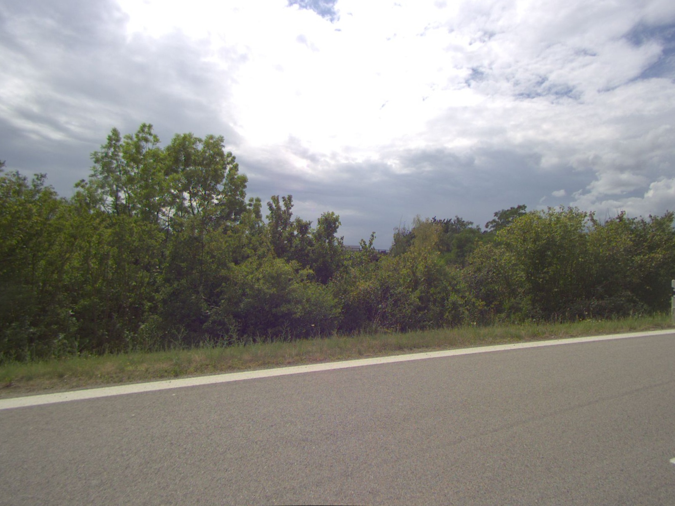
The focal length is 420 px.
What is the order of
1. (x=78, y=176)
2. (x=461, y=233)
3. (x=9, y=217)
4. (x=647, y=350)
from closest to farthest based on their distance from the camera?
(x=647, y=350) → (x=9, y=217) → (x=78, y=176) → (x=461, y=233)

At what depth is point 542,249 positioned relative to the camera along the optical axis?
1762 centimetres

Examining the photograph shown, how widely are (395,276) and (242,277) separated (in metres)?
6.99

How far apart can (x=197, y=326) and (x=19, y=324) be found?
12.9 ft

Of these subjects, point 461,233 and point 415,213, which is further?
point 415,213

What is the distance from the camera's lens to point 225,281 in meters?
13.1

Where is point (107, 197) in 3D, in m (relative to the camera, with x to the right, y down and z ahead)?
(-9.40, -2.17, 16.60)

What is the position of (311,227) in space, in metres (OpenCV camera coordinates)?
(-1.00, -0.97, 16.04)

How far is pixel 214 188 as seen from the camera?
19.8 m

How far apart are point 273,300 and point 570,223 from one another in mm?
12320

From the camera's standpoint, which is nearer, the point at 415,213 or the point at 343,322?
the point at 343,322

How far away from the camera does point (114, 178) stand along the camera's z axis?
16575 mm

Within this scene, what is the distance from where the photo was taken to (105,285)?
10627 millimetres

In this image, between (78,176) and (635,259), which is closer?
(78,176)

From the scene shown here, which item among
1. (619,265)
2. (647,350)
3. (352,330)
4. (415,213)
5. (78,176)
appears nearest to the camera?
(647,350)

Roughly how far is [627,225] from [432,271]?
31.0ft

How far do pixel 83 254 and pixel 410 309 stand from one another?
10.8m

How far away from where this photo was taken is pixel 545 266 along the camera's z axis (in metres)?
16.0

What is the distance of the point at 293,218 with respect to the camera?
17.2 metres

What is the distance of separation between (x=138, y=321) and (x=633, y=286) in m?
19.1

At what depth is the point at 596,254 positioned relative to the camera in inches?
707

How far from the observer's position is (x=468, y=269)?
1728 cm

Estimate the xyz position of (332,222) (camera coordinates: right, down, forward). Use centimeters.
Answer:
(-22, -116, 1654)
